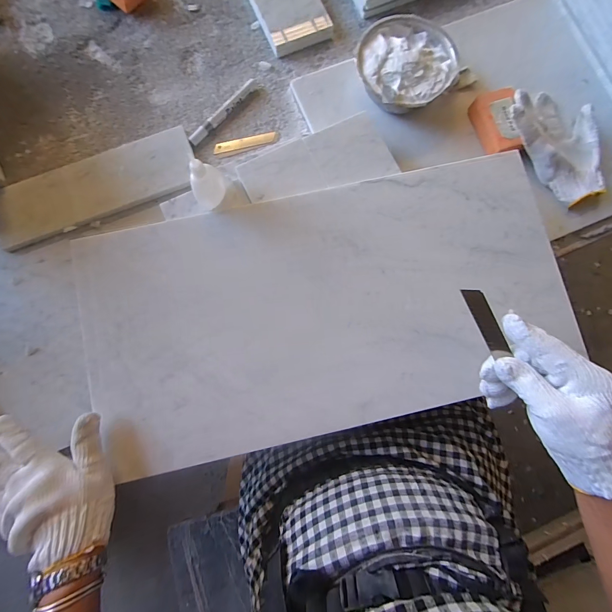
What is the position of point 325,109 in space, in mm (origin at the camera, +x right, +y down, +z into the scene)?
(31, -312, 490)

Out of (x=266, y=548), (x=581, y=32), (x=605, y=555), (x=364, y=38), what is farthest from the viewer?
(x=581, y=32)

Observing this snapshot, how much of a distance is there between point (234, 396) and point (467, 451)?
13.06 inches

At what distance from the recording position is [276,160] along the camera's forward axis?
41.7cm

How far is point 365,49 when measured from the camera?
0.45m

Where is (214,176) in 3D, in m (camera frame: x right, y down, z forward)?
(-0.110, -0.155, 0.369)

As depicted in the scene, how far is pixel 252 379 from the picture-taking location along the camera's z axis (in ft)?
1.26

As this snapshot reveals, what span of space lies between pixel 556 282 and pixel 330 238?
30.1 cm

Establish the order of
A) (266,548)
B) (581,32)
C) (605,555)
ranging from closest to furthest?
(605,555) < (266,548) < (581,32)

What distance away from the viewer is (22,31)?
0.51 metres

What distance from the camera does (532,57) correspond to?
52.2 cm

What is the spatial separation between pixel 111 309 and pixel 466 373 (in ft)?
1.47

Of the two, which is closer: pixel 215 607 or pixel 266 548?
pixel 266 548

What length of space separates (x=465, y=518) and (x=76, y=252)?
0.56 meters

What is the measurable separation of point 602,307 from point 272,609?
1.66 metres

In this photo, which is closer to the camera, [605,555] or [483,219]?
[605,555]

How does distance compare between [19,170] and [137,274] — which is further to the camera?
[19,170]

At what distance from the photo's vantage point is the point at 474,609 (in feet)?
0.87

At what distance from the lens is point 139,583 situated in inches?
46.30

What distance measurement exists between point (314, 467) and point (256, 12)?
71.9cm

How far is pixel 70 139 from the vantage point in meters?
0.48

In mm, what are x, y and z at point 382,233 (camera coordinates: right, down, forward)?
(100, -95, 404)

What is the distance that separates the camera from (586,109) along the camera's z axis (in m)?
0.47
